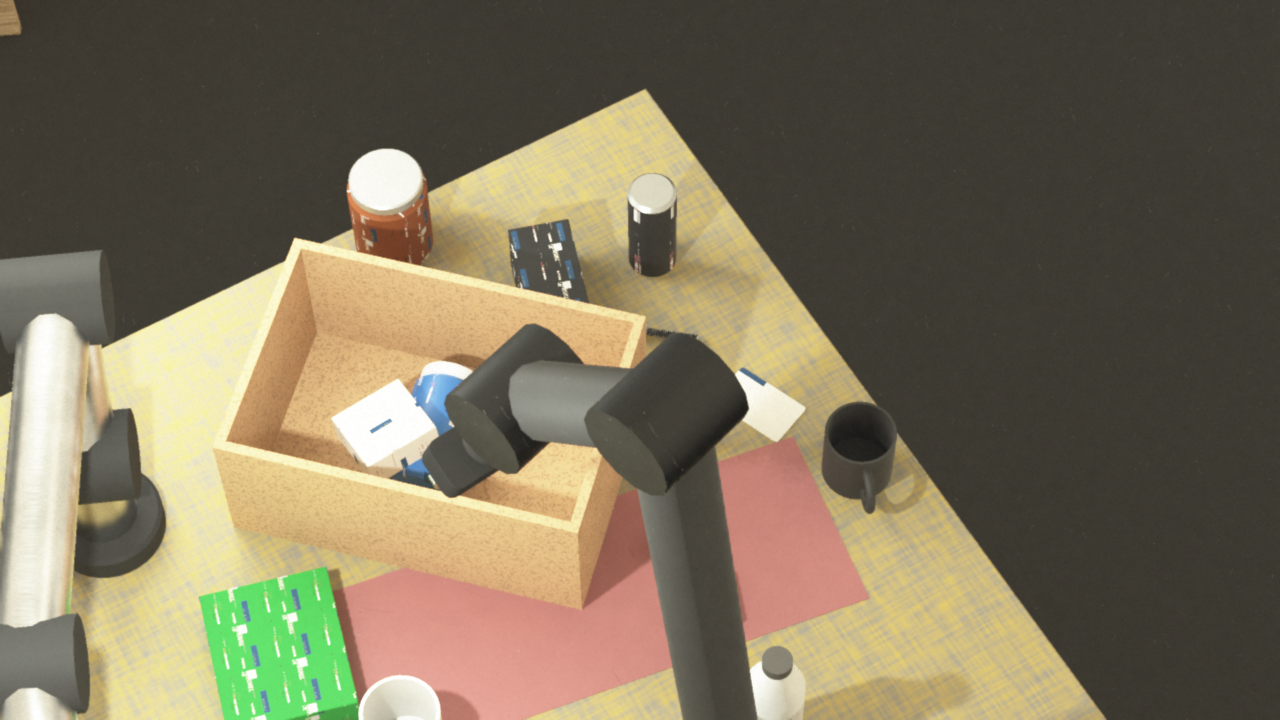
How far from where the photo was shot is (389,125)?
4.375 metres

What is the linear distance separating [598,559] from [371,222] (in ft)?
1.457

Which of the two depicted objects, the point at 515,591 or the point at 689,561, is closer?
the point at 689,561

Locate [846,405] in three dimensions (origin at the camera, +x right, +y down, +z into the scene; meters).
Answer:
(0.216, 0.048, 3.058)

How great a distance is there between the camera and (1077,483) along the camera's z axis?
4050 mm

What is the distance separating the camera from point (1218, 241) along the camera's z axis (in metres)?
4.257

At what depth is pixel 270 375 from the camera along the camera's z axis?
9.989ft

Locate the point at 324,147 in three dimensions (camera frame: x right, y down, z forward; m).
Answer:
(-0.470, -0.317, 4.355)

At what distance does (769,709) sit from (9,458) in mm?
763

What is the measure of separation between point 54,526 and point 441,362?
51.4 centimetres

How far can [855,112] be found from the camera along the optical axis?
14.374 feet

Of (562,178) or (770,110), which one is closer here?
(562,178)

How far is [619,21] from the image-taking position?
14.676 ft

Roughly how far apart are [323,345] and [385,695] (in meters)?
0.459

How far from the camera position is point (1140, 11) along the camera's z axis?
4.476m

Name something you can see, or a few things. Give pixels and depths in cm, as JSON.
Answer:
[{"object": "bottle", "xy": [778, 686], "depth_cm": 279.8}, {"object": "can", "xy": [652, 224], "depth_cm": 313.8}]

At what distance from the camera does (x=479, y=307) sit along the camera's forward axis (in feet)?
10.031

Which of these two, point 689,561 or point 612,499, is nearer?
point 689,561
